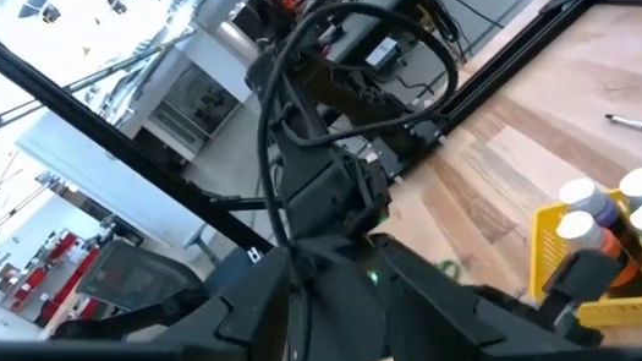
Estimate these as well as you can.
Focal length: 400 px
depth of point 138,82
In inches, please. roughly 187.4 in
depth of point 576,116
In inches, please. roughly 21.3 in
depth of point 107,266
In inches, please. roughly 71.3 in
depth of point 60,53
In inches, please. roughly 148.2 in
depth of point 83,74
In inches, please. roughly 161.4 in
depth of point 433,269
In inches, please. roughly 3.5 in
